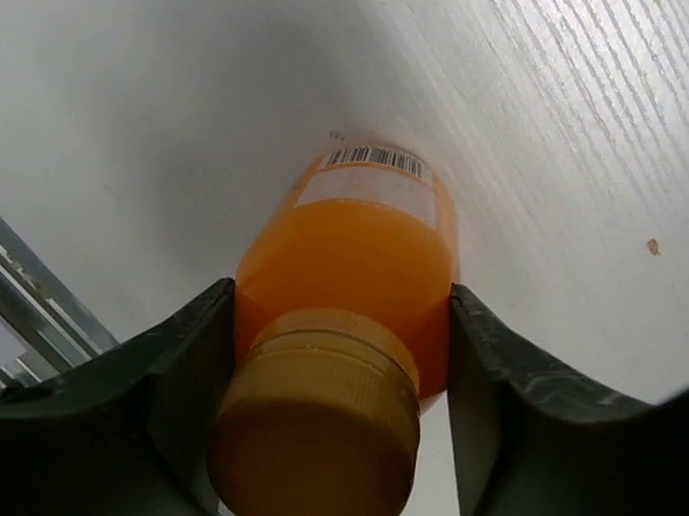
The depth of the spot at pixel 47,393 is 3.0 in.
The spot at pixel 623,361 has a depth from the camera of 8.6 in.
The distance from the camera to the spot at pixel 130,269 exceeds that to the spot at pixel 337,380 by 4.8 in.
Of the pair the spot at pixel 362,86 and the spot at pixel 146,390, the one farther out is the spot at pixel 362,86.
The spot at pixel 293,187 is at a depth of 7.9 in.
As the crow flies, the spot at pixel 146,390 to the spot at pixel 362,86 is 5.1 in.
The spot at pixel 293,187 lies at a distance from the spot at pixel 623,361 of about 5.8 in.
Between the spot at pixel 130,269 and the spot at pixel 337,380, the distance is 5.9 in.
